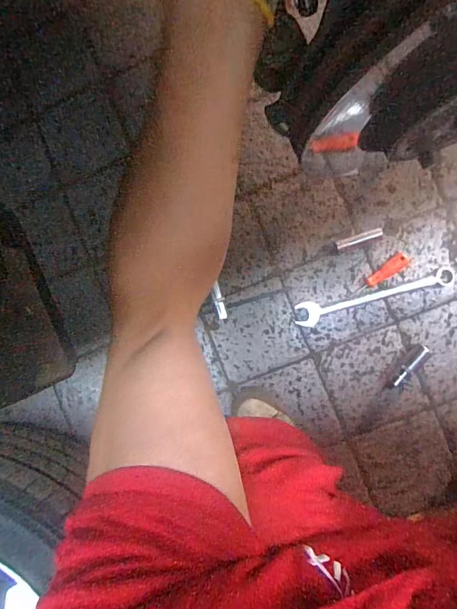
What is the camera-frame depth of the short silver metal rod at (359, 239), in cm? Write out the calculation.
Edges: (335, 247), (383, 231)
Real size across the view ≈ 8.6 cm
Size in the image = √((383 − 335)² + (247 − 231)²) = 51 px
Focal length ≈ 390 px
Depth = focal length × real size / size in the image = 390 × 8.6 / 51 = 65.8 cm
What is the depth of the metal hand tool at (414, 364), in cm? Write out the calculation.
Edges: (428, 347), (392, 386)
Real size across the view ≈ 8.7 cm
Size in the image = √((428 − 392)² + (386 − 347)²) = 53 px
Depth = focal length × real size / size in the image = 390 × 8.7 / 53 = 64.0 cm
